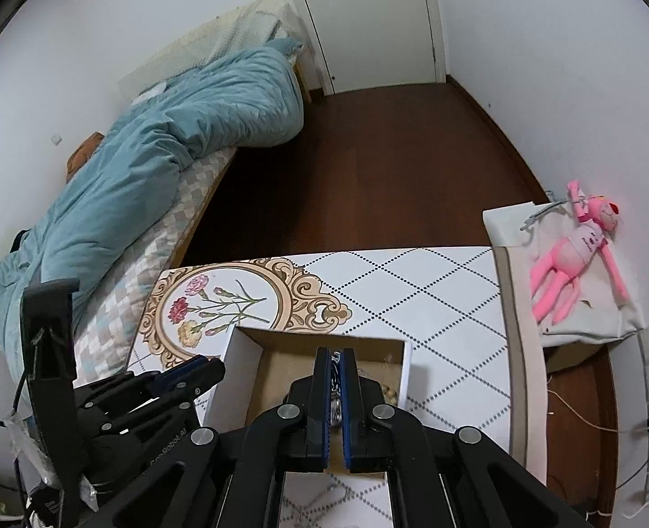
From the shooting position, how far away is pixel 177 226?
0.575 m

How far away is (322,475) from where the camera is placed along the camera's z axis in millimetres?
225

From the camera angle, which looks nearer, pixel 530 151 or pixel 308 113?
pixel 530 151

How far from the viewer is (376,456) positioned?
2.32 inches

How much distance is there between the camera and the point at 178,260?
0.606 meters

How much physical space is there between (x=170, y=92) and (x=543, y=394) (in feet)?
6.548

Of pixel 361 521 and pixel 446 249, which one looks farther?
pixel 446 249

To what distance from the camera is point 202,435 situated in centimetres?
6.0

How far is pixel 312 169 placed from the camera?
1.289 metres

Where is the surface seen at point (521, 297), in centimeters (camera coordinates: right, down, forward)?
(24.3, 3.7, 28.1)

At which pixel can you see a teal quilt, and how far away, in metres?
(179, 149), 0.583 metres

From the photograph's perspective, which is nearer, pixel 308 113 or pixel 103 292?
pixel 103 292

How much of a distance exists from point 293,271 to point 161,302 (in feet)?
0.826

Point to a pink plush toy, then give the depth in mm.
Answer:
(572,262), 466 mm

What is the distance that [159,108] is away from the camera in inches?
34.64

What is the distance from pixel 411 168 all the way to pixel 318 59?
4.045ft

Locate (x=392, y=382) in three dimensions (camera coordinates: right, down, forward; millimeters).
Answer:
(70, 121, 264)

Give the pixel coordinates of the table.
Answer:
[427, 285]

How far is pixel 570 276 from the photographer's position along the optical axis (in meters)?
0.482

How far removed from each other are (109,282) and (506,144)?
154.1 centimetres
